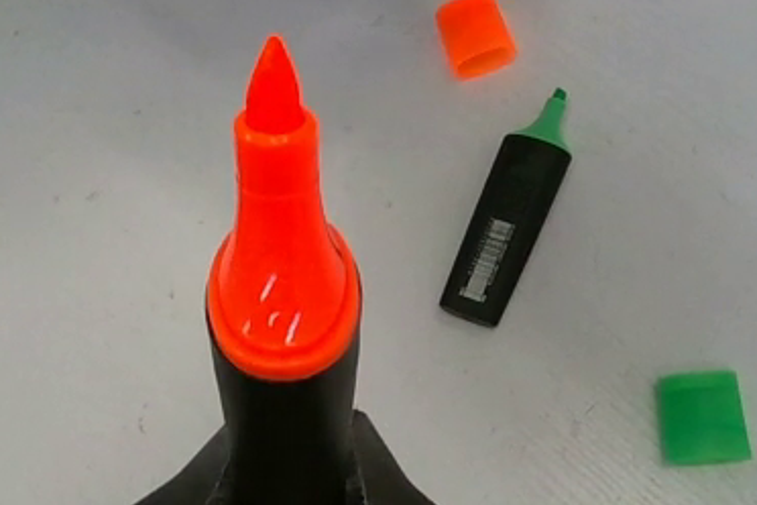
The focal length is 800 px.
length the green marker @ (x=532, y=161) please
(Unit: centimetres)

About 9.8 centimetres

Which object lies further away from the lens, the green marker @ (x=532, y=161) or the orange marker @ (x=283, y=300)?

The green marker

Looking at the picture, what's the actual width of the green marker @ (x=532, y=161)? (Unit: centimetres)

About 2.6 centimetres

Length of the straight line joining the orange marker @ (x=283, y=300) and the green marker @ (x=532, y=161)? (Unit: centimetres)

About 24.6 centimetres

